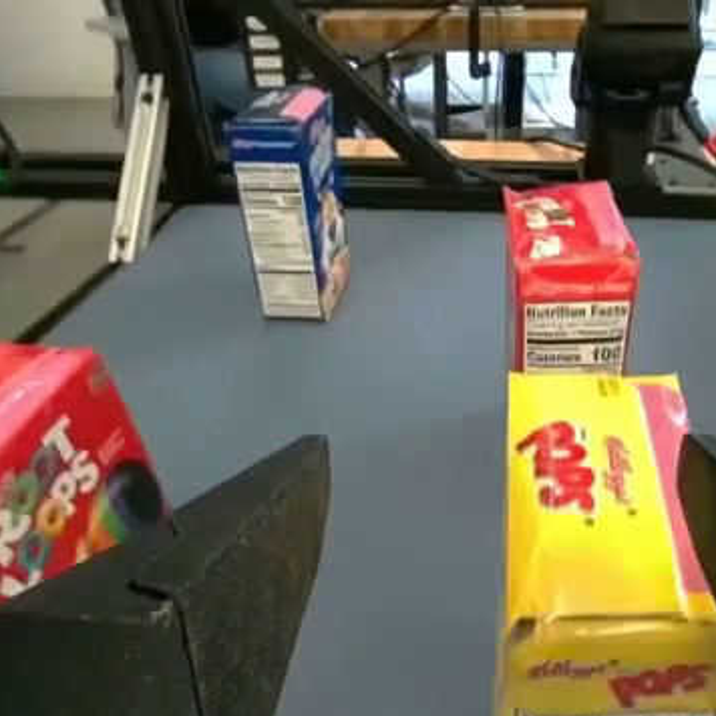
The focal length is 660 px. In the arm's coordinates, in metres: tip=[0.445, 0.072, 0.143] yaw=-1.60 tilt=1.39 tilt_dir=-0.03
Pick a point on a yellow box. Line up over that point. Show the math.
Yellow box: at (600, 533)
Going straight down, the gripper lands at: (518, 547)
Error right in the image ≈ 0.015 m
Error up in the image ≈ 0.001 m
Image right, in the arm's axes = (cos(yaw), sin(yaw)) = (cos(-1.60), sin(-1.60)) = (-0.029, -1.000)
Image up, in the arm's axes = (-sin(yaw), cos(yaw)) = (1.000, -0.029)
Move = error right × image right + error up × image up = 0.015 × (-0.029, -1.000) + 0.001 × (1.000, -0.029) = (0.001, -0.015) m
New position = tip + move = (0.445, 0.072) + (0.001, -0.015) = (0.446, 0.057) m
Length of the move = √(0.001² + (-0.015)²) = 0.015 m
Lined up before moving (within 0.02 m)? 0.015 < 0.02, so yes
